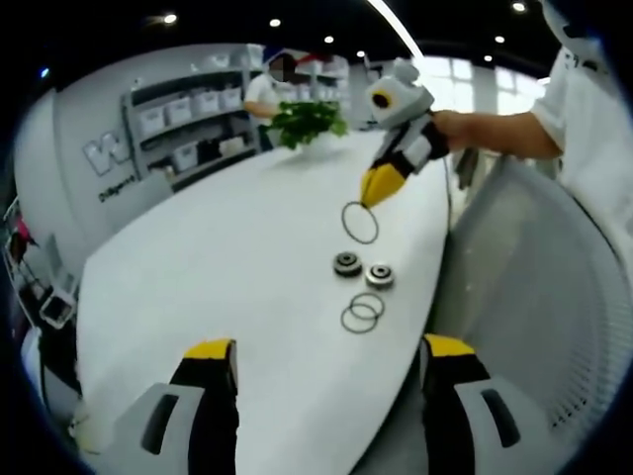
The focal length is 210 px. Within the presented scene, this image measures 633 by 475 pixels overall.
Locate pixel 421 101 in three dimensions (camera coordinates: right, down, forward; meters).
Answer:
(0.112, -0.162, 0.180)

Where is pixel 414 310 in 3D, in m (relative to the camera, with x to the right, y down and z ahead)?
(0.115, 0.084, 0.238)

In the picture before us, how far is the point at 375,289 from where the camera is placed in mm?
277

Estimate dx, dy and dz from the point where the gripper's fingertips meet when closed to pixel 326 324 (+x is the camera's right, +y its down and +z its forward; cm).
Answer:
(0.1, 3.9, 12.6)

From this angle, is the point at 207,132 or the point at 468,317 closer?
the point at 468,317

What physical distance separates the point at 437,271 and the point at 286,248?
0.261 m

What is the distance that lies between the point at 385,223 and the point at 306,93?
3.551 m

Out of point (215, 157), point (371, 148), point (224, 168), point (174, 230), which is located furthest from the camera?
point (224, 168)

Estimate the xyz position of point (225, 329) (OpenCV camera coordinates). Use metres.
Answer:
(-0.133, 0.116, 0.245)

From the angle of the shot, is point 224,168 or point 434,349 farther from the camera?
point 224,168

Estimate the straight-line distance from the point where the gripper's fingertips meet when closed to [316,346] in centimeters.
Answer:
11.8

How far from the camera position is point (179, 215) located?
2.050 feet

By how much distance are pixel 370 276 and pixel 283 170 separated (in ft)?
2.315

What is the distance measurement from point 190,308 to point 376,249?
0.324 m

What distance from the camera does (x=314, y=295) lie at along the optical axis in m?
0.282

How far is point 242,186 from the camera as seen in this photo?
0.746 meters

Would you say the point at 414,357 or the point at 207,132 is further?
the point at 207,132

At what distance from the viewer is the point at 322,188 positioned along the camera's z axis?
60.3 centimetres

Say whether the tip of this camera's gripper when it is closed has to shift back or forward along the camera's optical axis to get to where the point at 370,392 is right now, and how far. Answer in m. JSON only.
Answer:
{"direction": "forward", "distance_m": 0.050}

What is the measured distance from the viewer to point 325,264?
33.2 centimetres

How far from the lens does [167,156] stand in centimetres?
187.6

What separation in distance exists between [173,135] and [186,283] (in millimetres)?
2583

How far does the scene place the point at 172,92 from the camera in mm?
1499

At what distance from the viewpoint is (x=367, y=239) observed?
0.372m

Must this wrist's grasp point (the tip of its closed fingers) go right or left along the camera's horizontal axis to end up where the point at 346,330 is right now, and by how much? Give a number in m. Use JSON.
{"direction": "right", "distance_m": 0.024}

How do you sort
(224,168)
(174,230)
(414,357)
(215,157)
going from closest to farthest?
(414,357), (174,230), (215,157), (224,168)

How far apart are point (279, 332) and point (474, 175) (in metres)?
1.141
